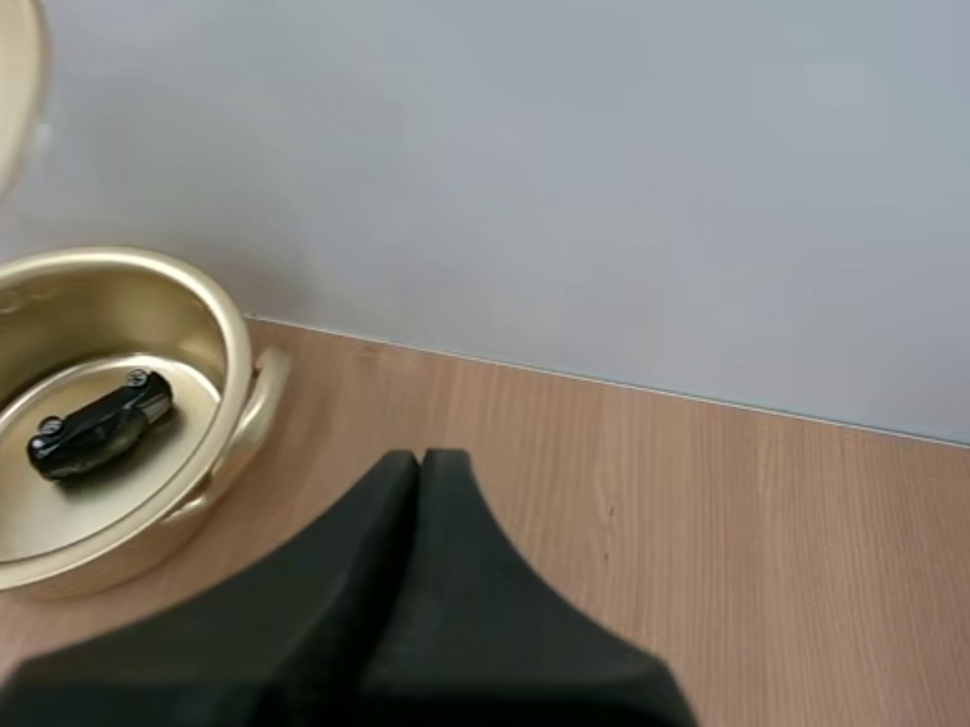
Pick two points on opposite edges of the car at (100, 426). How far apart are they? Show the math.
True size ≈ 3.0 cm
Edge pixels: (87, 403), (118, 457)
Apparent size = √((118 - 87)² + (457 - 403)²) = 62 px
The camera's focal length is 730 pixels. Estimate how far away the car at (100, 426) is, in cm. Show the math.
Depth = focal length × true size / apparent size = 730 × 3.0 / 62 = 35.3 cm
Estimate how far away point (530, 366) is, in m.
0.405
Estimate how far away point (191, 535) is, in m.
0.329
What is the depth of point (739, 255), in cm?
31.1
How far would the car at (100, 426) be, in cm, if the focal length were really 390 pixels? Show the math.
Depth = focal length × true size / apparent size = 390 × 3.0 / 62 = 18.9 cm
